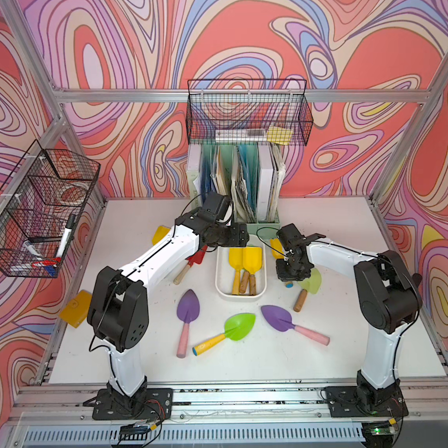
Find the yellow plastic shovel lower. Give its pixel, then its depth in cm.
(276, 251), 82.7 cm
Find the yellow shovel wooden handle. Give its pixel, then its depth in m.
(253, 282), 0.958 m
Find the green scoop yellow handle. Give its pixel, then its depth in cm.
(238, 326), 88.1 cm
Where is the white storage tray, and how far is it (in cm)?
(224, 272), 100.1 cm
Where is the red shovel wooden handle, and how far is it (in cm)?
(198, 258), 103.1 cm
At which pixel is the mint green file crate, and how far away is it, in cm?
(247, 172), 98.1 cm
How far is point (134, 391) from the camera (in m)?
0.634
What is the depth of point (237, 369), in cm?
83.0
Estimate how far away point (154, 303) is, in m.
0.929
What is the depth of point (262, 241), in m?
0.854
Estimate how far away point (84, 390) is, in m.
0.784
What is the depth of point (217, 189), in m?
0.993
